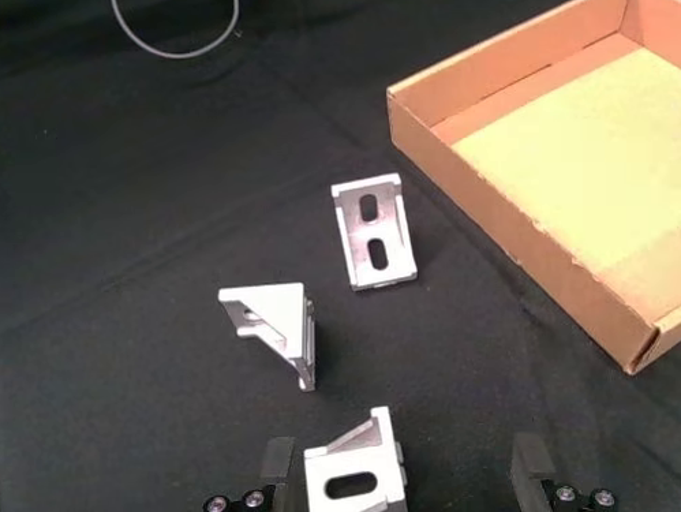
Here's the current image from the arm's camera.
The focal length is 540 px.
Operator: How far from the camera would you say the box at <515, 236> is?
Robot: about 0.269 meters
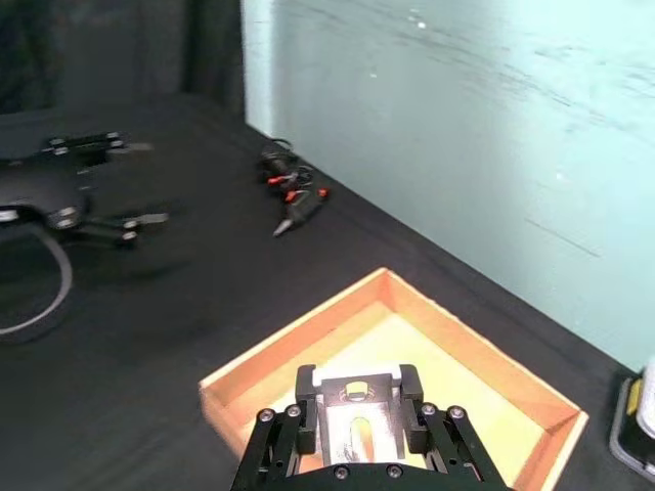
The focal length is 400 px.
Operator: How far from the camera would you say the surface at <445, 426> is?
Robot: about 0.134 meters
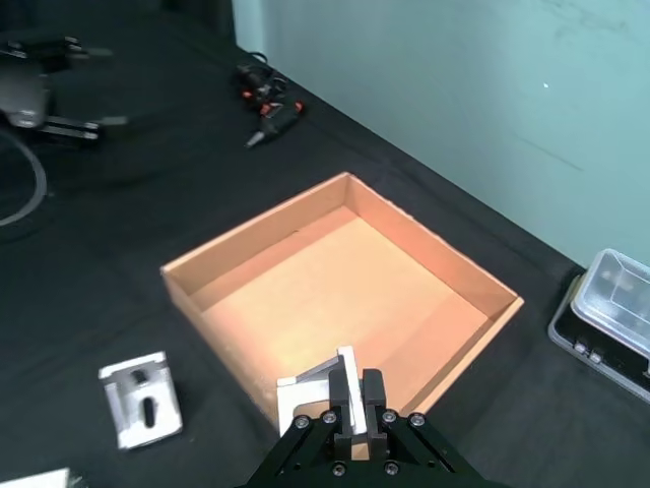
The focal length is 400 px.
Operator: How far from the camera would you say the surface at <364, 209> is?
Robot: about 0.406 meters
